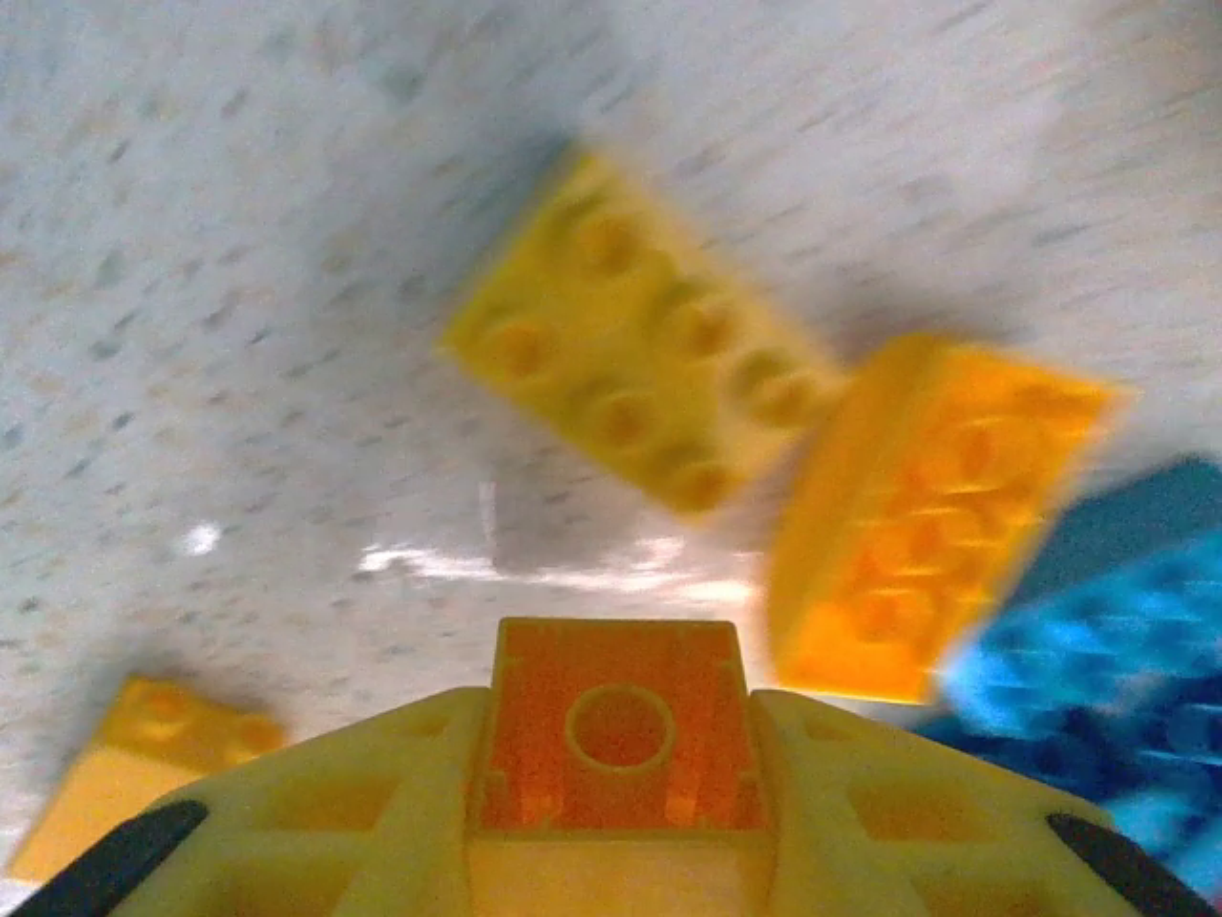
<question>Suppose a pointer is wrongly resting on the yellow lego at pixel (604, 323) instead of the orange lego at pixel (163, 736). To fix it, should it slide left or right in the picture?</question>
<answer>left</answer>
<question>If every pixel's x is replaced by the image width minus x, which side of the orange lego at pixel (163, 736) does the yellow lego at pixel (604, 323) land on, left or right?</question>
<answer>left</answer>
